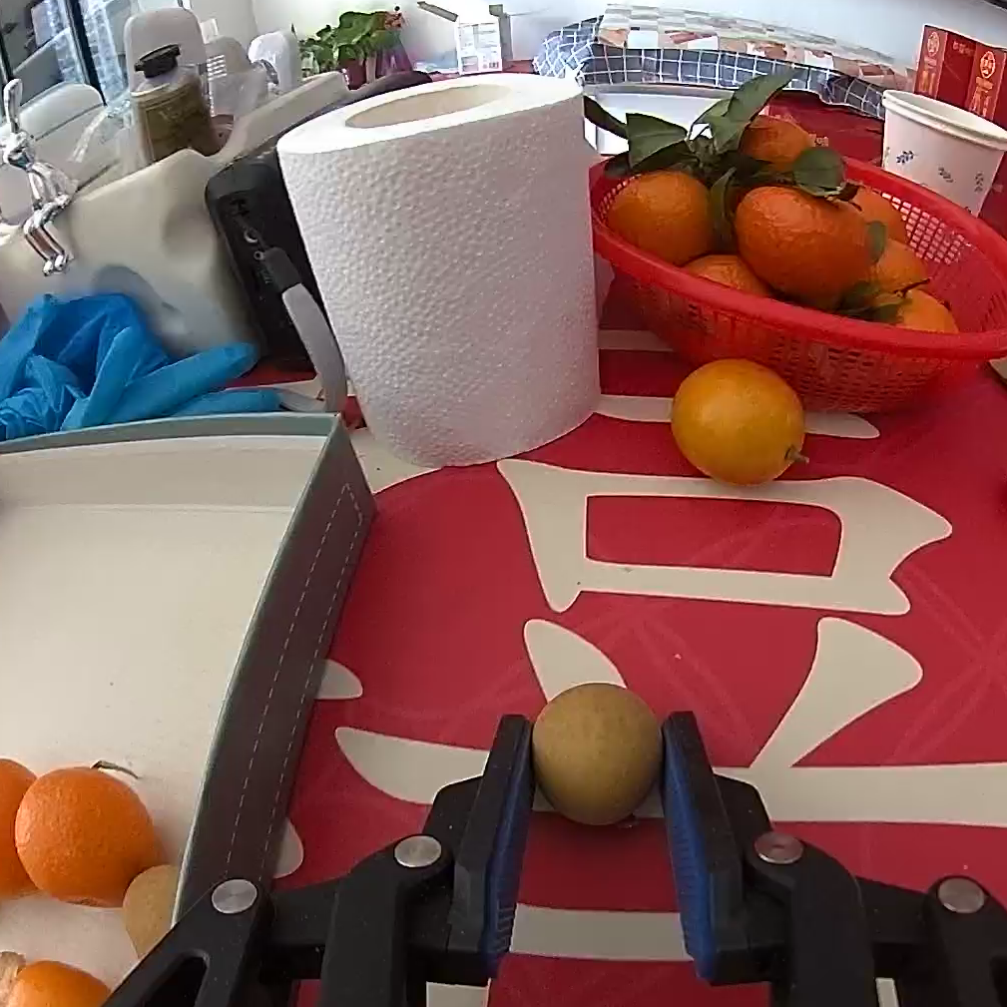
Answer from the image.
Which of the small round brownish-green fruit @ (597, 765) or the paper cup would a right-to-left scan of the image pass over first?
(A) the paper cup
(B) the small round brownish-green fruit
(A) the paper cup

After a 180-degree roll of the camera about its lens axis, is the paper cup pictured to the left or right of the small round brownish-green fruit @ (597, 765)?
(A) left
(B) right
(A) left

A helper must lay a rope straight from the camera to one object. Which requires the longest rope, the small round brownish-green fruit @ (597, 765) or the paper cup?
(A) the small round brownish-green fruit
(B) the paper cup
(B) the paper cup

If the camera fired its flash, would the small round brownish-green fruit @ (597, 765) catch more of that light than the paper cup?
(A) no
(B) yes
(B) yes

